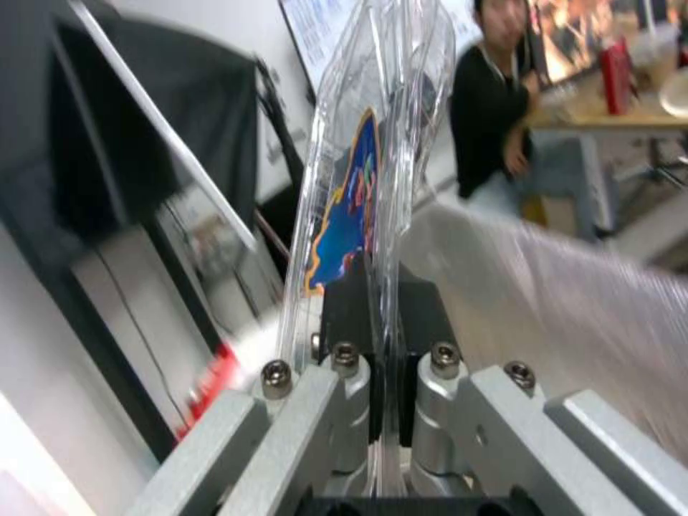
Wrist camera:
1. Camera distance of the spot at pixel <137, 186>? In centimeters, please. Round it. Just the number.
95
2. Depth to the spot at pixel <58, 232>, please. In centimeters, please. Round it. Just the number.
75
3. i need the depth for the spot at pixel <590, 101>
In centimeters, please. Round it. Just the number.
107
